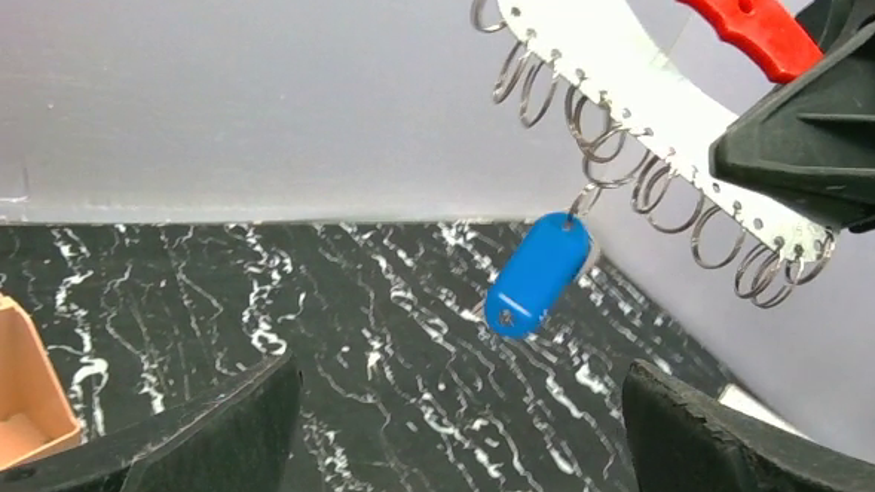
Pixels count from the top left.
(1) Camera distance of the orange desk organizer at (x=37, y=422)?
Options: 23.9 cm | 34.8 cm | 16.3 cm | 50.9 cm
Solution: 34.8 cm
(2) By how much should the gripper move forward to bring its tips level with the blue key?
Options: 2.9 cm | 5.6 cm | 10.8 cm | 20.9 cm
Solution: 5.6 cm
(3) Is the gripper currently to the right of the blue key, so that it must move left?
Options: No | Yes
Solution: No
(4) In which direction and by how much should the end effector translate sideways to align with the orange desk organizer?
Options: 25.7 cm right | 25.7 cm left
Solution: 25.7 cm left
